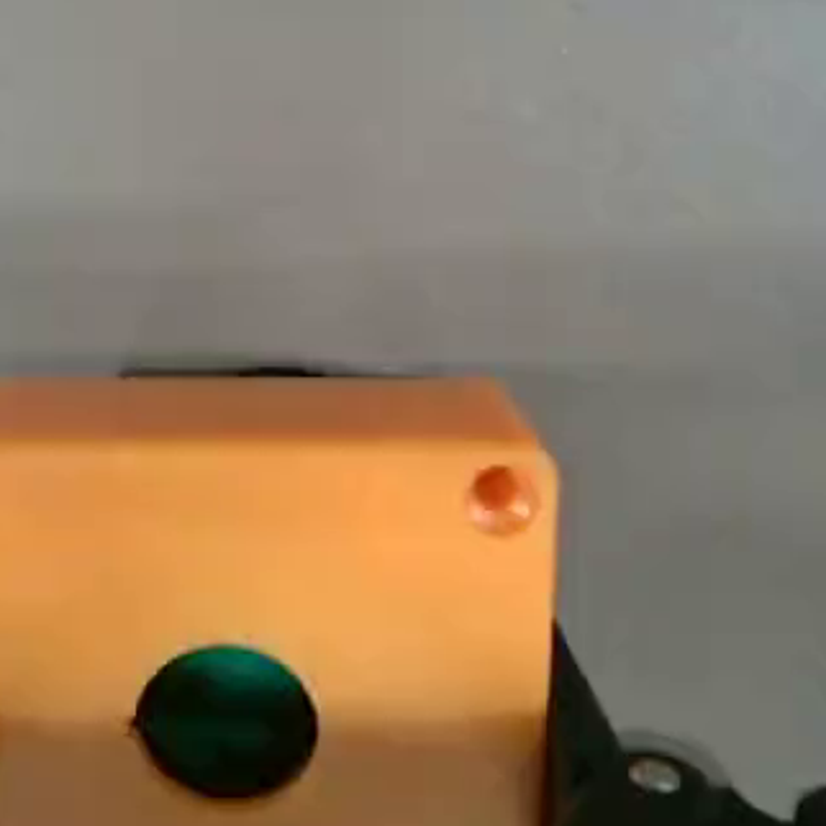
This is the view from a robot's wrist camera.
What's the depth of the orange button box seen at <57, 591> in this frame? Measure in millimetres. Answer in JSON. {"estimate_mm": 118}
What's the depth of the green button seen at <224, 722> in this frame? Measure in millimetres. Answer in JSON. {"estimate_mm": 121}
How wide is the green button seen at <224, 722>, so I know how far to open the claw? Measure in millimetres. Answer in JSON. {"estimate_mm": 23}
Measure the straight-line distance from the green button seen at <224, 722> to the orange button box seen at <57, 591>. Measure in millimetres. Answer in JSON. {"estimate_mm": 26}
